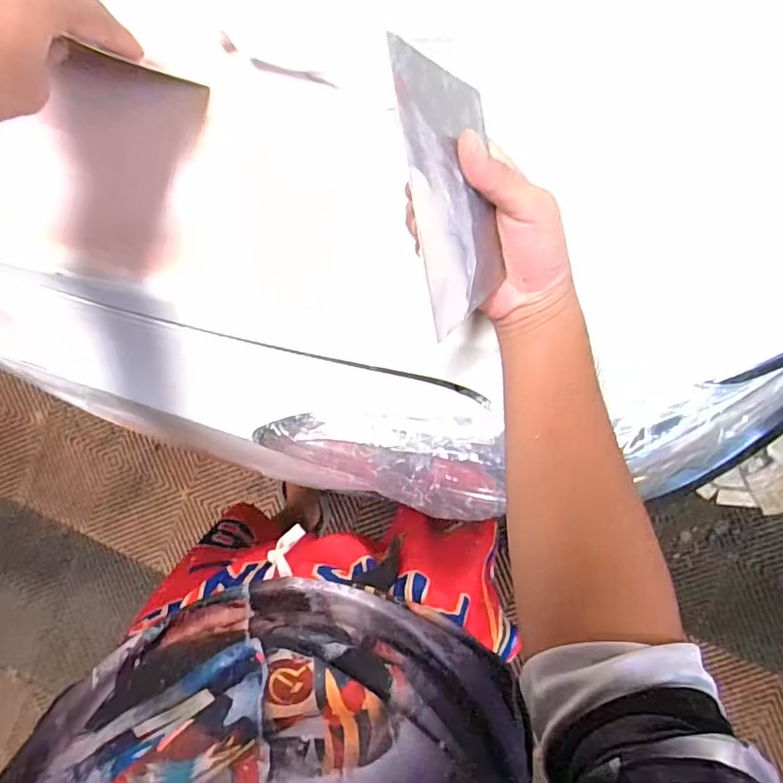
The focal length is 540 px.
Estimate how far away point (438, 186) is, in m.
0.301
